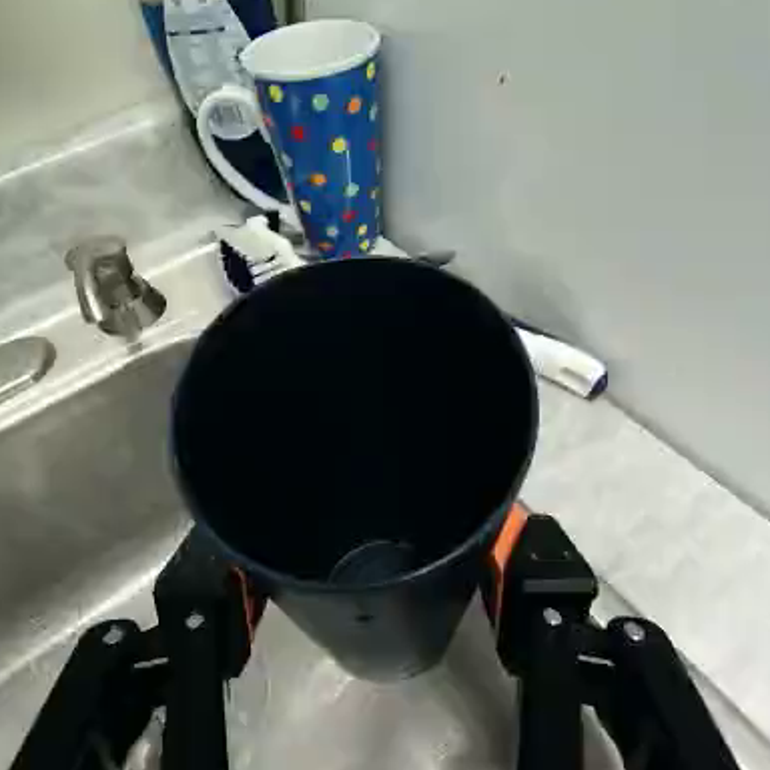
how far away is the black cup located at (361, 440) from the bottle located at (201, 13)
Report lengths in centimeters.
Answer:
32.1cm
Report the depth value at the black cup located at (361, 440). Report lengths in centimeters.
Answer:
16.8cm
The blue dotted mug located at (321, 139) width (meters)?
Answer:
0.124m
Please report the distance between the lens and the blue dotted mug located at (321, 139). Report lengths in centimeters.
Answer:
30.9cm
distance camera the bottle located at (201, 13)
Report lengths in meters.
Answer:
0.306m
